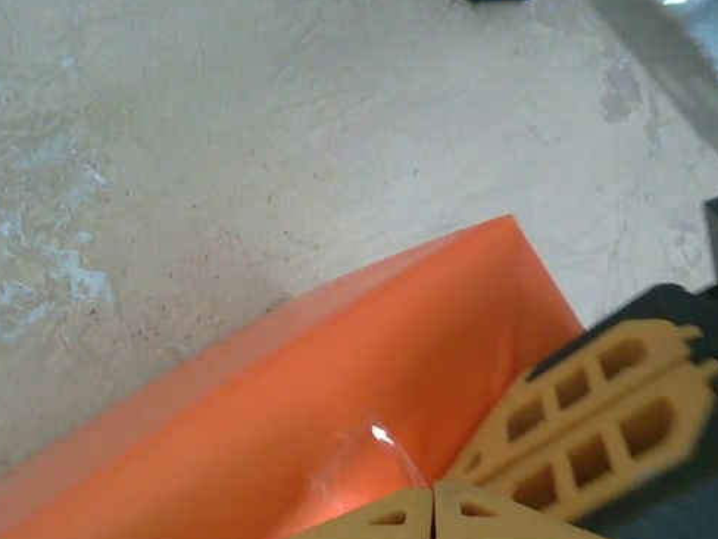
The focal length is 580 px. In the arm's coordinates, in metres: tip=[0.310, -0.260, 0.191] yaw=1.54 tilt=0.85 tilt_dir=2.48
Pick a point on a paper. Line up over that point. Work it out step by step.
Paper: at (255, 435)
Going straight down, the gripper lands at: (365, 491)
Error right in the picture ~ -0.023 m
Error up in the picture ~ 0.010 m
Picture right, in the arm's axes = (cos(yaw), sin(yaw)) = (cos(1.54), sin(1.54)) = (0.031, 1.000)
Picture up, in the arm's axes = (-sin(yaw), cos(yaw)) = (-1.000, 0.031)
Move = error right * picture right + error up * picture up = -0.023 * (0.031, 1.000) + 0.010 * (-1.000, 0.031) = (-0.011, -0.023) m
New position = tip + move = (0.310, -0.260) + (-0.011, -0.023) = (0.299, -0.283) m
Length of the move = sqrt((-0.011)**2 + (-0.023)**2) = 0.025 m
Lined up to begin with (within 0.02 m)? 0.025 >= 0.02, so no
